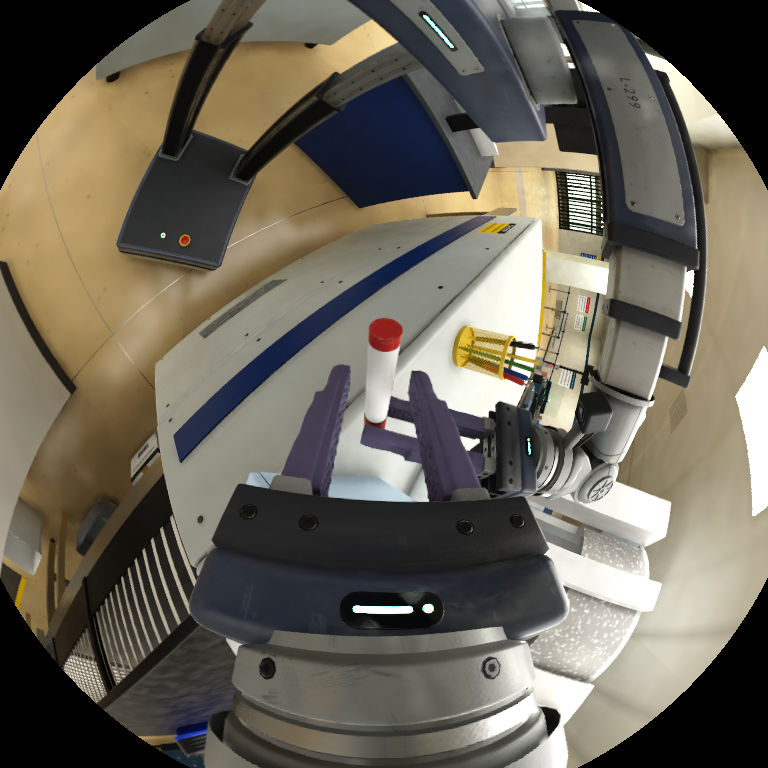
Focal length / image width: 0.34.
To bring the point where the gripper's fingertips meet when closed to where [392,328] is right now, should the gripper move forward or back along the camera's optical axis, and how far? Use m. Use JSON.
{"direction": "back", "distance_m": 0.039}

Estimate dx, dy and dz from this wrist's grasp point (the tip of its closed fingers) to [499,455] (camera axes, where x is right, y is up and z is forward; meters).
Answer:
(0.095, -0.060, 0.020)

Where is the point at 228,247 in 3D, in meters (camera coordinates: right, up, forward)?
(-0.785, 0.689, 1.019)

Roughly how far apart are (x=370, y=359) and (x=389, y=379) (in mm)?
19

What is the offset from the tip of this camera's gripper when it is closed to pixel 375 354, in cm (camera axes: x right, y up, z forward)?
(-0.2, 1.2, -3.4)

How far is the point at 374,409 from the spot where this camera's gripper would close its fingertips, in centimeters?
2.3

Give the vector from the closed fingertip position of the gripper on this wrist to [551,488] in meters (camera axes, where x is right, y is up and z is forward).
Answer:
(0.150, -0.095, 0.014)

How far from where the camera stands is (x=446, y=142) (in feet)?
2.486

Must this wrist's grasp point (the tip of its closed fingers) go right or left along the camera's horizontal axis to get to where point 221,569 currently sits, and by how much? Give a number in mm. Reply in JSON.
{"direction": "left", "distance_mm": 30}

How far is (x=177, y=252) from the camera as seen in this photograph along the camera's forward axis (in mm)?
676

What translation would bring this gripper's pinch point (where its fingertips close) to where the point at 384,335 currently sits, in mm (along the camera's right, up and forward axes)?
(3, 21, -43)

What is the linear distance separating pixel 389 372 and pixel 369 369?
1.2 centimetres

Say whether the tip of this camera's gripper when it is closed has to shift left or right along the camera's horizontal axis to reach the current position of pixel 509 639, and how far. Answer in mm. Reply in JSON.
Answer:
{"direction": "right", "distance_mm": 27}

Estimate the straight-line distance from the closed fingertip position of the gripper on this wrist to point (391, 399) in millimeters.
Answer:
43

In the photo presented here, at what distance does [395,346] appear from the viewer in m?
0.130

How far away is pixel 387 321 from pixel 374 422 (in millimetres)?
87

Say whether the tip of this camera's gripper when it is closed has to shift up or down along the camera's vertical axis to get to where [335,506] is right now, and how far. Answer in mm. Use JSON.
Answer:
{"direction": "down", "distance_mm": 33}

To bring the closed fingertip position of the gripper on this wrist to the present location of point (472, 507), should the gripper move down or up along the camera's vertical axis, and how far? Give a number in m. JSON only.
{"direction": "down", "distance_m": 0.035}

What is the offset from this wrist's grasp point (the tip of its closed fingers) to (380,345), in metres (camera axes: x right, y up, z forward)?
(0.001, 0.016, -0.041)

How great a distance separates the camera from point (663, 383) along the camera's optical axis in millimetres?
2563
